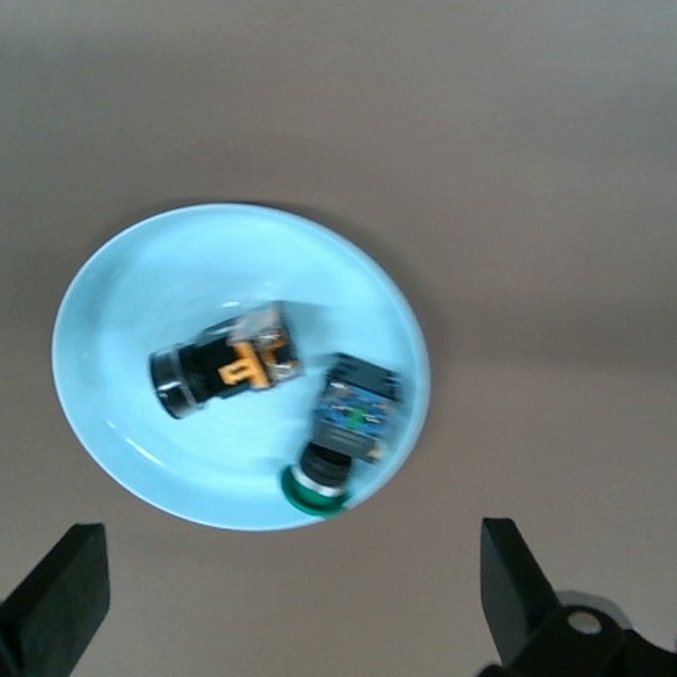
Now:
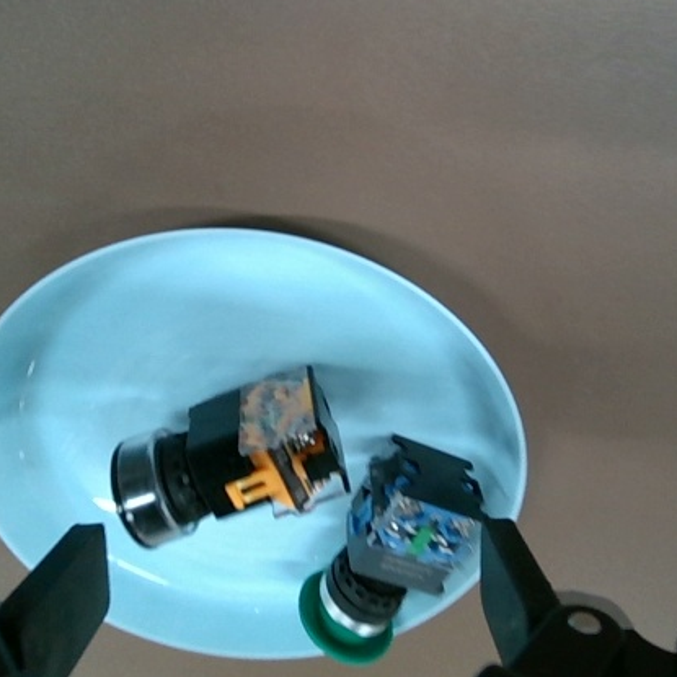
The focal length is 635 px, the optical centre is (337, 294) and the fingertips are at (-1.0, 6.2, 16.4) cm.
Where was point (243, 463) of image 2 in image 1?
[231, 352]
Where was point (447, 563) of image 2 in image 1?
[376, 434]
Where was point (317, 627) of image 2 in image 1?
[291, 492]
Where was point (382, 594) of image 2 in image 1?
[336, 463]
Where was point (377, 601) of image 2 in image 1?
[333, 468]
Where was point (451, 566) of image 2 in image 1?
[378, 437]
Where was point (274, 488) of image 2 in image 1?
[254, 371]
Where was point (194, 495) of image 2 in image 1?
[205, 379]
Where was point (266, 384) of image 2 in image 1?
[250, 312]
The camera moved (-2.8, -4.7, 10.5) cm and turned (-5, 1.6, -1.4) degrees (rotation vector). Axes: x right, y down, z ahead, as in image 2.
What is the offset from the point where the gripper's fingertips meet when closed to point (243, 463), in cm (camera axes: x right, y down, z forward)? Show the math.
In image 1: (231, 352)
Lens distortion: small
With the camera's turn undone = (231, 352) rotated by (5, -1.6, 1.4) degrees = (212, 294)
Parallax in y = 294 - 463 = -169 px
Pixels from centre = 294 - 294 = 0 px
Depth = (focal length × move down - pixels from centre × move ahead) / parallax = (635 × (-4.7) - 0 × 10.5) / (-169) = (-2984.5 - 0) / (-169) = -2984.5 / (-169) = 17.7 cm
Right of the camera = (x - centre x) × depth / focal length = (243 - 337) × 17.7 / 635 = -2.6 cm
Down from the camera = (y - centre y) × depth / focal length = (463 - 294) × 17.7 / 635 = 4.7 cm
From the fingertips = (right, down, depth) - fingertips = (-2.6, 4.7, 17.7) - (-1.0, 6.2, 16.4) = (-1.6, -1.5, 1.3) cm
Between the fingers? maybe
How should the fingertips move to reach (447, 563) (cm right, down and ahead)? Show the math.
In image 1: (376, 434)
Lens distortion: small
With the camera's turn undone = (376, 434) rotated by (5, -1.6, 1.4) degrees = (355, 377)
Parallax in y = 377 - 563 = -186 px
Pixels from centre = 377 - 294 = 83 px
Depth = (focal length × move down - pixels from centre × move ahead) / parallax = (635 × (-4.7) - 83 × 10.5) / (-186) = (-2984.5 - 871.5) / (-186) = -3856 / (-186) = 20.7 cm
Right of the camera = (x - centre x) × depth / focal length = (447 - 337) × 20.7 / 635 = 3.6 cm
Down from the camera = (y - centre y) × depth / focal length = (563 - 294) × 20.7 / 635 = 8.8 cm
From the fingertips = (right, down, depth) - fingertips = (3.6, 8.8, 20.7) - (-1.0, 6.2, 16.4) = (4.6, 2.6, 4.3) cm
Between the fingers? no
